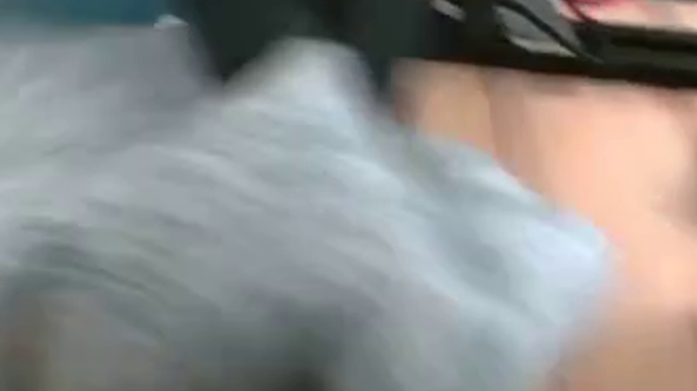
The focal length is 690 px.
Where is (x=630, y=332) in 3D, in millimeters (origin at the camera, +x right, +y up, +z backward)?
(144, -72, -376)

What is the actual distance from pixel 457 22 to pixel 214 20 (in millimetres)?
519

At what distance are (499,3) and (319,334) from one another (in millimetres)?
547

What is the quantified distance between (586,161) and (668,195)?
55mm

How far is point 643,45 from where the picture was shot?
620 millimetres

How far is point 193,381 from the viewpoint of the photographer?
63 millimetres

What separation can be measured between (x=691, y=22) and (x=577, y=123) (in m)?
0.231

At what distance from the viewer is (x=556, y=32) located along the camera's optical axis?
595mm

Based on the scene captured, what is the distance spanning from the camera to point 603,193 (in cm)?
47.1

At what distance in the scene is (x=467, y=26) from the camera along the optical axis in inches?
22.82

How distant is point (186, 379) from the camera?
63 mm

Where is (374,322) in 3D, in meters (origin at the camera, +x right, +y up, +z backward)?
(0.002, -0.012, -0.065)

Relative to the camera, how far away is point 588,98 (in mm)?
568

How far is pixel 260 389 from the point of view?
65 millimetres

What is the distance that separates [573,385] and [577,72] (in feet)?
1.059

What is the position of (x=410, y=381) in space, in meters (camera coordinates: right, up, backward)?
(0.006, -0.017, -0.065)

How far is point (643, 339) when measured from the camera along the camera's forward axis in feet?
1.226
